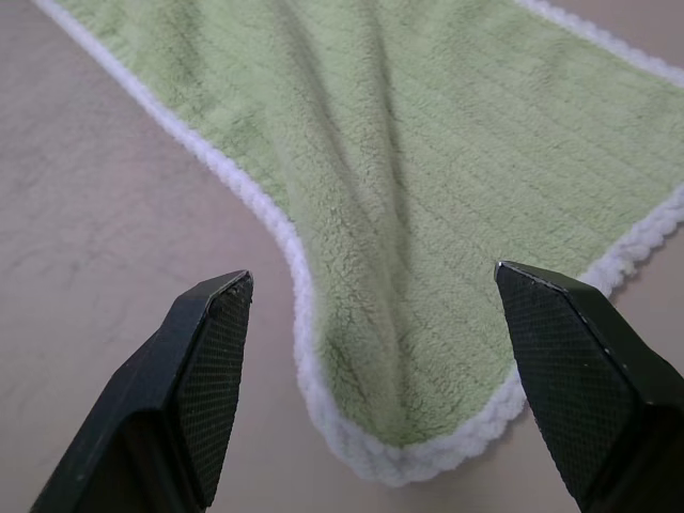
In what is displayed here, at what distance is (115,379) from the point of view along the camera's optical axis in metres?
0.061

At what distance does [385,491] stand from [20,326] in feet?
0.493

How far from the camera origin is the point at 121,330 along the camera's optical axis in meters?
0.160

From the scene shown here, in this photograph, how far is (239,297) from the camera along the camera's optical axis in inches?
3.63

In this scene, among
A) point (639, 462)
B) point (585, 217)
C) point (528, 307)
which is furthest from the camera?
point (585, 217)

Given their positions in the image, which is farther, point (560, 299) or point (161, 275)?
point (161, 275)

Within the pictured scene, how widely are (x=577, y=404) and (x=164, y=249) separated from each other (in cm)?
15.3

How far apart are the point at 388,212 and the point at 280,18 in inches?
4.73

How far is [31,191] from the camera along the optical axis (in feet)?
0.619

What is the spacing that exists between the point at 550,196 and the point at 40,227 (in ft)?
0.697

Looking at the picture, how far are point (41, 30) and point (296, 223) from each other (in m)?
0.204

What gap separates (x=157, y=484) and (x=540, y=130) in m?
0.182

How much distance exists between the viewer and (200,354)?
0.219 ft

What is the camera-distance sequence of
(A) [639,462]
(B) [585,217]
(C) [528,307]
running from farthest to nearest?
1. (B) [585,217]
2. (C) [528,307]
3. (A) [639,462]

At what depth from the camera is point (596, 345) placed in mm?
64

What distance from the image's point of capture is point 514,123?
17.8 cm

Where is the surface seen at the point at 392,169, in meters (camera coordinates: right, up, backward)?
(0.022, 0.035, -0.170)

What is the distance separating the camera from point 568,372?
0.072m

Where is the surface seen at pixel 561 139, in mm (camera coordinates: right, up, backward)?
(93, 49, -173)

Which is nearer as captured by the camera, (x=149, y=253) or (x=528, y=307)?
(x=528, y=307)

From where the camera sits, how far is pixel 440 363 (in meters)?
0.131

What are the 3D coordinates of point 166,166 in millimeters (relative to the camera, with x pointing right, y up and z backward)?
(-76, 40, -187)

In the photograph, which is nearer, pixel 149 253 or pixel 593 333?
pixel 593 333
